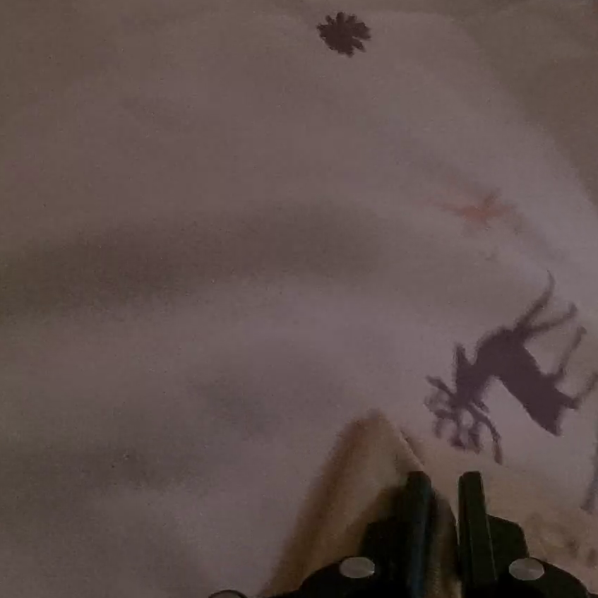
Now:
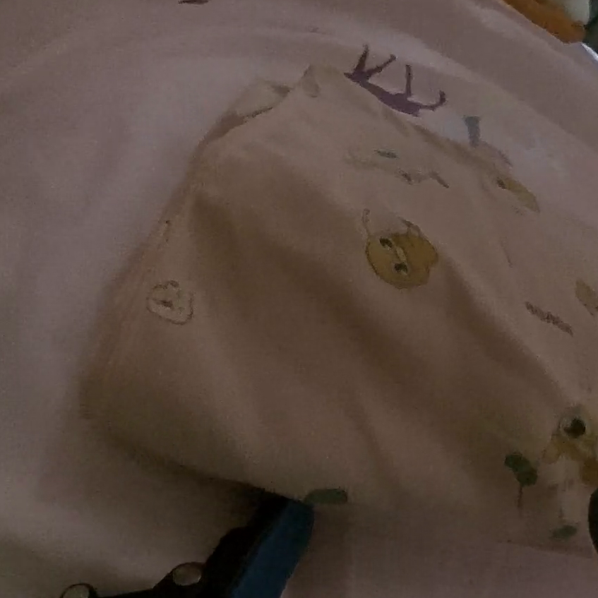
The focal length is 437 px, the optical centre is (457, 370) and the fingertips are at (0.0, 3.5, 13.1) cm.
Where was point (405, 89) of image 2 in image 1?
[560, 365]
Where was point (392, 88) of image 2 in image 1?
[546, 363]
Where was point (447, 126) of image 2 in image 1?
[578, 443]
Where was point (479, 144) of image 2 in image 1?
out of view
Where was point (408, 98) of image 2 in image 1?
[557, 385]
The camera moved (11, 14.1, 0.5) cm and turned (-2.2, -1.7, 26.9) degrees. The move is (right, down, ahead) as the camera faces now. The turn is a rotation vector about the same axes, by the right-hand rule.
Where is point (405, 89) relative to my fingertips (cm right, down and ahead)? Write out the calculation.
In image 1: (560, 365)
Lens distortion: too large to triangulate
Depth by eye ≈ 23.5 cm
Right of the camera ≈ -3.3 cm
Down from the camera ≈ -17.9 cm
From the fingertips = (right, down, depth) − fingertips = (-3.3, -17.9, 23.5) − (0.0, 3.5, 13.1) = (-3.3, -21.4, 10.4) cm
Is that point where the fingertips would close? no
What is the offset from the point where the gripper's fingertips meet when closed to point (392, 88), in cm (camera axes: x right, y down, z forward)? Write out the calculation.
In image 1: (546, 363)
Lens distortion: too large to triangulate
Depth by eye ≈ 22.5 cm
Right of the camera ≈ -4.0 cm
Down from the camera ≈ -17.3 cm
From the fingertips = (right, down, depth) − fingertips = (-4.0, -17.3, 22.5) − (0.0, 3.5, 13.1) = (-4.0, -20.8, 9.4) cm
Is that point where the fingertips would close? no
